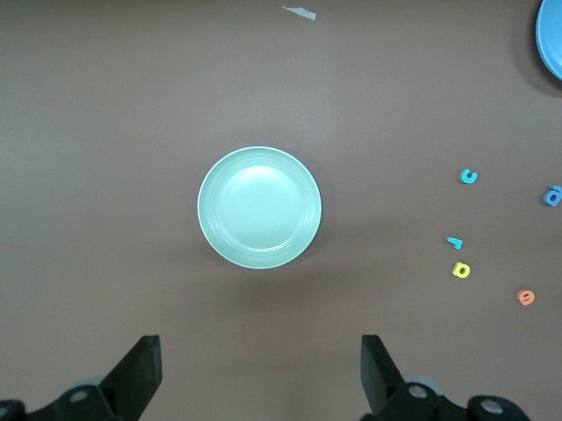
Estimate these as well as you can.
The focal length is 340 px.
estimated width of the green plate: 0.197 m
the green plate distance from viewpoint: 0.562 m
